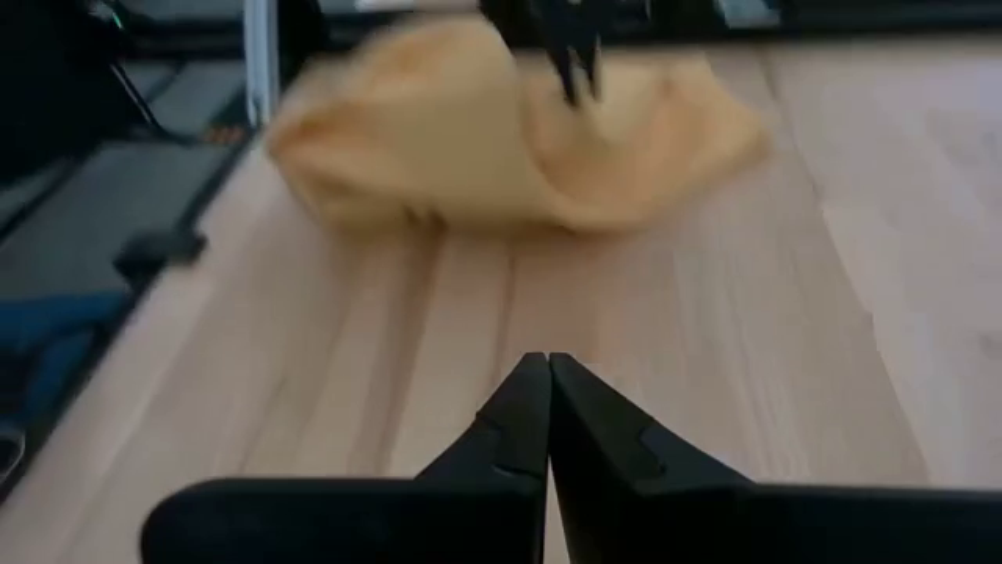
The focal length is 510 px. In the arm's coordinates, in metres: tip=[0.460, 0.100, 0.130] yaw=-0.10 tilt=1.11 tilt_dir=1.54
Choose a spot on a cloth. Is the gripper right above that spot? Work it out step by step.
Cloth: pixel (443, 138)
Spot straight below the gripper: (571, 550)
Error right in the picture ~ -0.049 m
Error up in the picture ~ 0.182 m
Picture right, in the arm's axes = (cos(yaw), sin(yaw)) = (cos(-0.10), sin(-0.10)) = (0.995, -0.100)
Picture up, in the arm's axes = (-sin(yaw), cos(yaw)) = (0.100, 0.995)
Move = error right * picture right + error up * picture up = -0.049 * (0.995, -0.100) + 0.182 * (0.100, 0.995) = (-0.031, 0.186) m
New position = tip + move = (0.460, 0.100) + (-0.031, 0.186) = (0.429, 0.286) m
Length of the move = sqrt((-0.031)**2 + 0.186**2) = 0.189 m
Lined up (within 0.02 m)? 0.189 >= 0.02, so no
